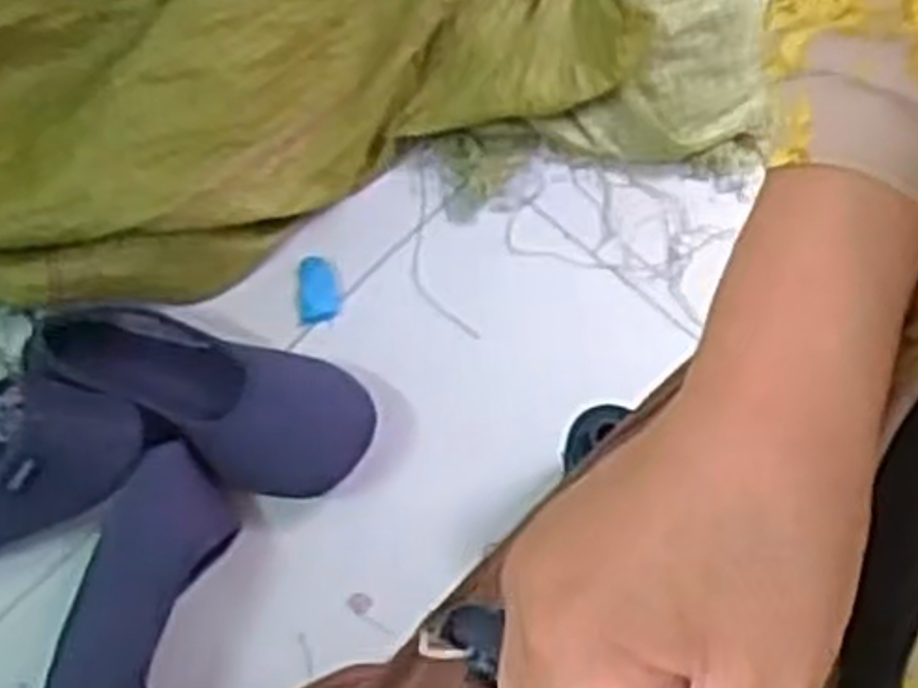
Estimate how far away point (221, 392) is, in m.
0.83
